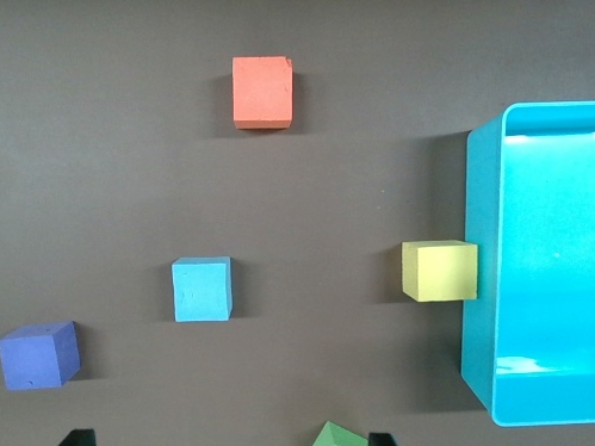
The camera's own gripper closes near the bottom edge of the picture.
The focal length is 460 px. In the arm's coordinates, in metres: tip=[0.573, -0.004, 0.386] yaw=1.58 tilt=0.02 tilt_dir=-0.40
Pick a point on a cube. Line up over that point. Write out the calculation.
Cube: pixel (439, 270)
Going straight down, the gripper lands at: (256, 281)
Gap right in the picture: about 0.194 m
Gap up in the picture: about 0.020 m
Picture right, in the arm's axes = (cos(yaw), sin(yaw)) = (cos(1.58), sin(1.58)) = (-0.009, 1.000)
Picture up, in the arm's axes = (-sin(yaw), cos(yaw)) = (-1.000, -0.009)
Move = gap right * picture right + gap up * picture up = 0.194 * (-0.009, 1.000) + 0.020 * (-1.000, -0.009) = (-0.022, 0.194) m
Target = tip + move = (0.573, -0.004) + (-0.022, 0.194) = (0.551, 0.190) m
Distance to move = sqrt((-0.022)^2 + 0.194^2) = 0.195 m
Lined up before the move (within 0.02 m)? 0.195 >= 0.02, so no
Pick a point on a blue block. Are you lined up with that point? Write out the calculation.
Blue block: pixel (39, 353)
Going straight down, the gripper lands at: (256, 281)
Gap right in the picture: about -0.238 m
Gap up in the picture: about -0.069 m
Picture right, in the arm's axes = (cos(yaw), sin(yaw)) = (cos(1.58), sin(1.58)) = (-0.009, 1.000)
Picture up, in the arm's axes = (-sin(yaw), cos(yaw)) = (-1.000, -0.009)
Move = gap right * picture right + gap up * picture up = -0.238 * (-0.009, 1.000) + (-0.069) * (-1.000, -0.009) = (0.071, -0.237) m
Target = tip + move = (0.573, -0.004) + (0.071, -0.237) = (0.644, -0.241) m
Distance to move = sqrt(0.071^2 + (-0.237)^2) = 0.247 m
Lined up (within 0.02 m)? 0.247 >= 0.02, so no
